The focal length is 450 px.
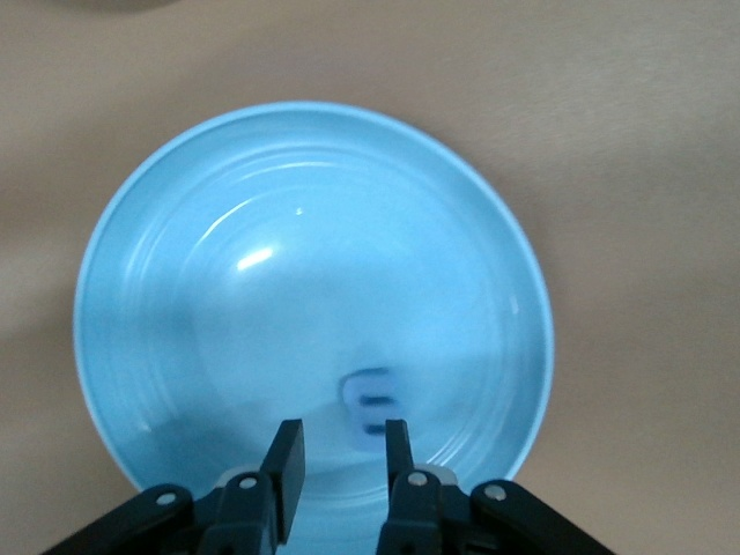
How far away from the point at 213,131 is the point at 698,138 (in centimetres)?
19.3

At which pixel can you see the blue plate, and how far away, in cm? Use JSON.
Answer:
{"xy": [174, 231], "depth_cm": 19.2}

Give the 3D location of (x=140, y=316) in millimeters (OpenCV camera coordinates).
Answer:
(-104, 17, 200)

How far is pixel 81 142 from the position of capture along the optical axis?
20.0 cm

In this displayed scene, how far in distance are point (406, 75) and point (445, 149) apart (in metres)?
0.041

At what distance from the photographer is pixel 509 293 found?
17.7 cm

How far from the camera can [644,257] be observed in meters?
0.190

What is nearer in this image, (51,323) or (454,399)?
(454,399)

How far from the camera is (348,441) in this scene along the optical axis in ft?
0.673

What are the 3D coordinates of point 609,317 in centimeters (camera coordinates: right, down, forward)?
(10.4, 1.7, 19.5)

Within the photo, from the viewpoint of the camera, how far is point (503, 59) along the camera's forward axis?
0.181m

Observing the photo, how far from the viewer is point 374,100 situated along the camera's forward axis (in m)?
0.188

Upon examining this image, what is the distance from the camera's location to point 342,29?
0.604 ft

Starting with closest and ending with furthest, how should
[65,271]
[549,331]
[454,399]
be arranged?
[549,331] → [454,399] → [65,271]

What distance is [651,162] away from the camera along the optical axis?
0.183 meters

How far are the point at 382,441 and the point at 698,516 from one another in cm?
15.4

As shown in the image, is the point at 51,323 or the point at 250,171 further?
the point at 51,323

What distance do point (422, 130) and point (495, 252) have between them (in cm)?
6.0
